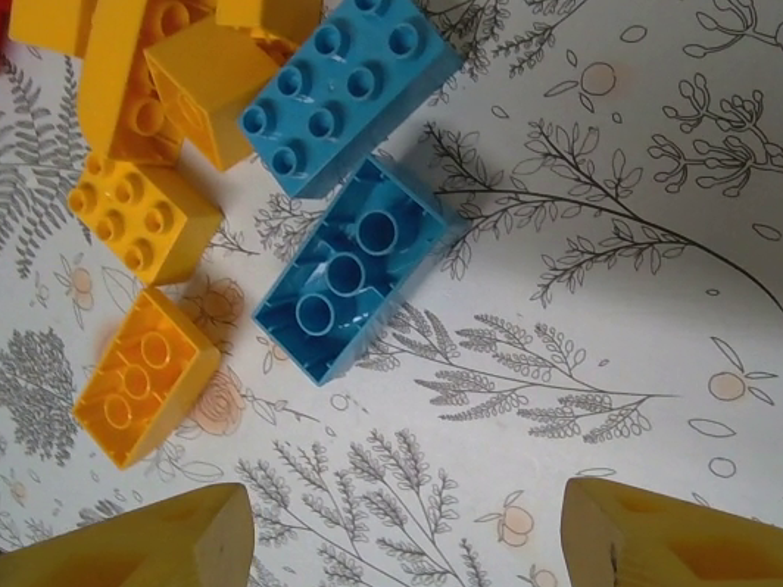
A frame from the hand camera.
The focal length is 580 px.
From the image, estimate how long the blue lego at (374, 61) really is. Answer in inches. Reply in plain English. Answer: It comes to about 2.4 inches.
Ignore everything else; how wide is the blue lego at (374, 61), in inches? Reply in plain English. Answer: Close to 1.4 inches.
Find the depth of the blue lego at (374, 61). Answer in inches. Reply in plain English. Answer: Its depth is about 6.2 inches.
